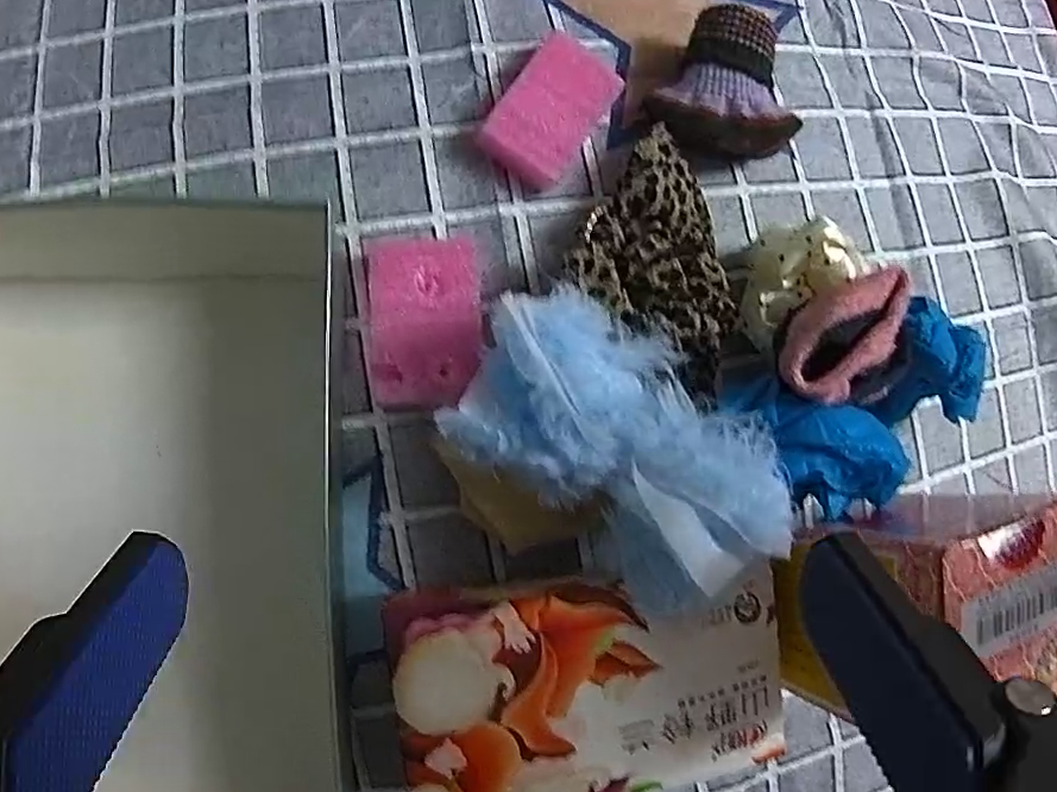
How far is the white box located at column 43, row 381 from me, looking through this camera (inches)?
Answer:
11.2 in.
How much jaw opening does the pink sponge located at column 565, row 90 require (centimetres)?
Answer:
4.1 cm.
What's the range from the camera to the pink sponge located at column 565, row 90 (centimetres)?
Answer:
32.2 cm.
